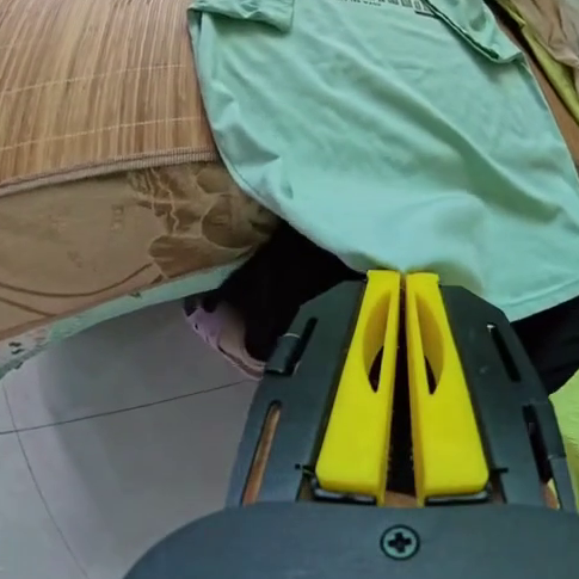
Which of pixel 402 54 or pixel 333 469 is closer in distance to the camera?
pixel 333 469

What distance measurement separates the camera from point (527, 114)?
361 mm

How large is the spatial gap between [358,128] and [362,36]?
0.449 ft

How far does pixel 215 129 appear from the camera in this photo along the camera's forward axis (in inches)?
10.81

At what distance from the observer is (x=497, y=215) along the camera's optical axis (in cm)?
33.0

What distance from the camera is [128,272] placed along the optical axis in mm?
357

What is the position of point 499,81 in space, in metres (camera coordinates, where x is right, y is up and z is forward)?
(0.279, 0.305, 0.359)

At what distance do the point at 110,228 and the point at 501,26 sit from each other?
67.4cm

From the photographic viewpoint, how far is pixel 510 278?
0.311 meters

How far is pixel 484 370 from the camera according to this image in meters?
0.073

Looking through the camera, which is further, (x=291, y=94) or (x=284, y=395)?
(x=291, y=94)

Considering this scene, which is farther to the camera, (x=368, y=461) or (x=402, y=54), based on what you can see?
(x=402, y=54)

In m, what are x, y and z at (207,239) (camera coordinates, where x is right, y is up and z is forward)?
(-0.087, 0.051, 0.352)

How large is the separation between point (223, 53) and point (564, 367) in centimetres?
48.7

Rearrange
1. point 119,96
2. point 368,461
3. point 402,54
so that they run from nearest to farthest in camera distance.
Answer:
point 368,461
point 119,96
point 402,54

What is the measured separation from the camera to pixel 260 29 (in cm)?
29.1

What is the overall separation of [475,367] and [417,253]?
22.7 centimetres

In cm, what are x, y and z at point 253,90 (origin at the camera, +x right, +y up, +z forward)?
(-4.3, 17.9, 28.3)

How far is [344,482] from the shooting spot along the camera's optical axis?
6.2 cm

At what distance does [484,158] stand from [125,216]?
0.383 meters

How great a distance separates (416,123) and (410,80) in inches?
2.42

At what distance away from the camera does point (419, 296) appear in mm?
105

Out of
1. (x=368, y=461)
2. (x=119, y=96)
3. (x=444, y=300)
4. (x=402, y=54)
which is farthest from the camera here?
(x=402, y=54)
